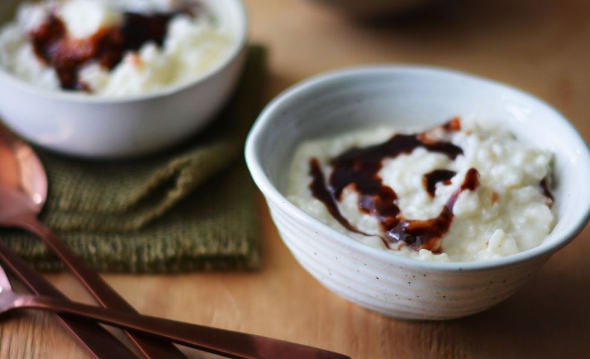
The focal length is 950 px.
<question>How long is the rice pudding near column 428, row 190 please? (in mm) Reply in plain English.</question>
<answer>The overall length of the rice pudding near column 428, row 190 works out to 97 mm.</answer>
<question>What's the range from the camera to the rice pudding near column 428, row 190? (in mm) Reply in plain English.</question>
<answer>Relative to the camera, the rice pudding near column 428, row 190 sits at a depth of 349 mm.</answer>
